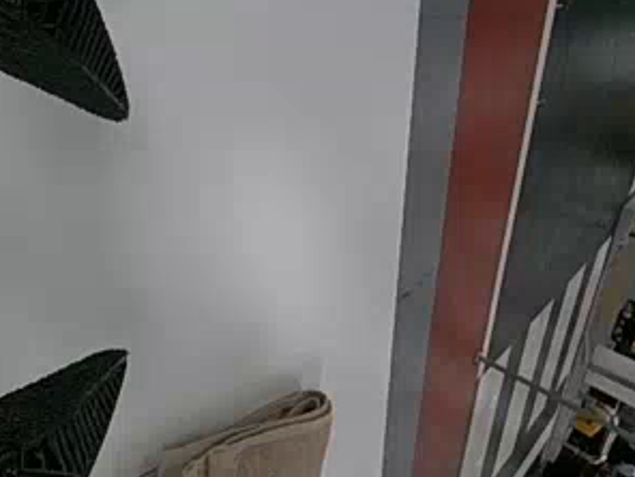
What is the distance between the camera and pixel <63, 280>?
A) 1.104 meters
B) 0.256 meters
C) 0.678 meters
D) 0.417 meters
B
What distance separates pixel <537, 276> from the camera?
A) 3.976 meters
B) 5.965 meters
A
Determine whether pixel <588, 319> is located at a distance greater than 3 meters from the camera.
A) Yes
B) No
A
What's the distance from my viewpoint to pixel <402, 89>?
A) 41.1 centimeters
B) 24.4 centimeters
A
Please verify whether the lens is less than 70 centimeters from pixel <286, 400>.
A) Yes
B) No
A
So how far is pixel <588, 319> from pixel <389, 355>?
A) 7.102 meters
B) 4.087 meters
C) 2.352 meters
A
